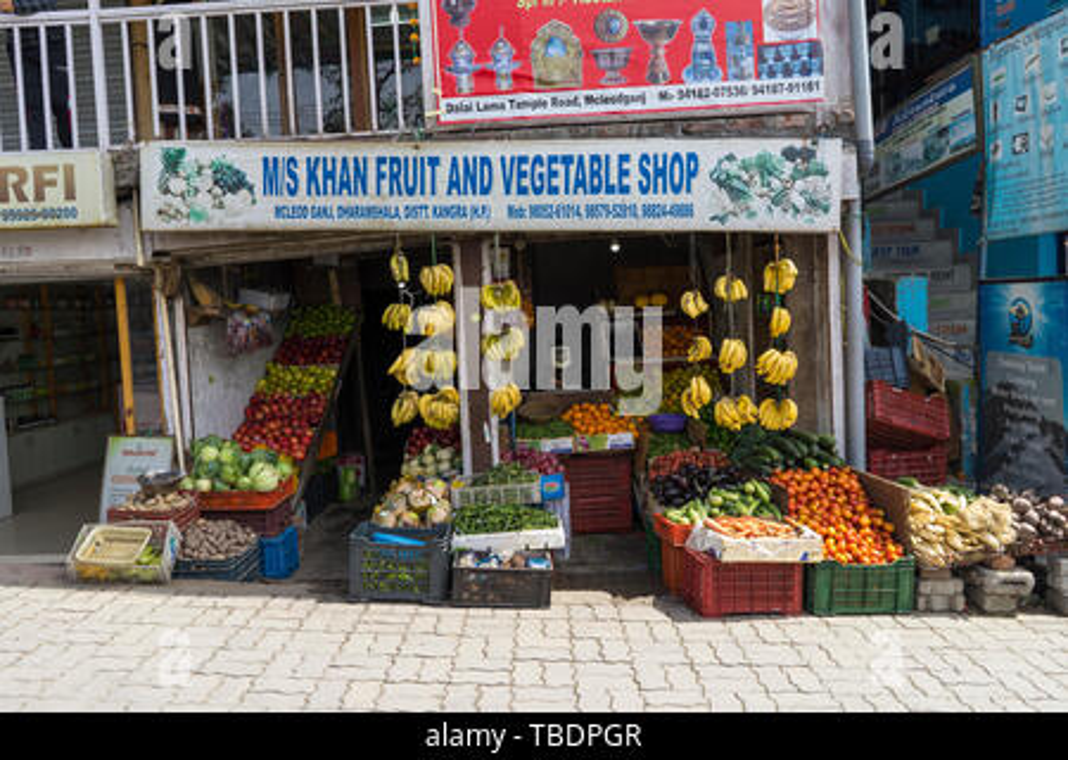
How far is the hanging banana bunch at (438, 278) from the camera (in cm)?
678.3
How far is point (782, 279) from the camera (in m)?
6.73
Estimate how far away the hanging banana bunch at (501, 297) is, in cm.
679.3
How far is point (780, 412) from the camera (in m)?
6.83
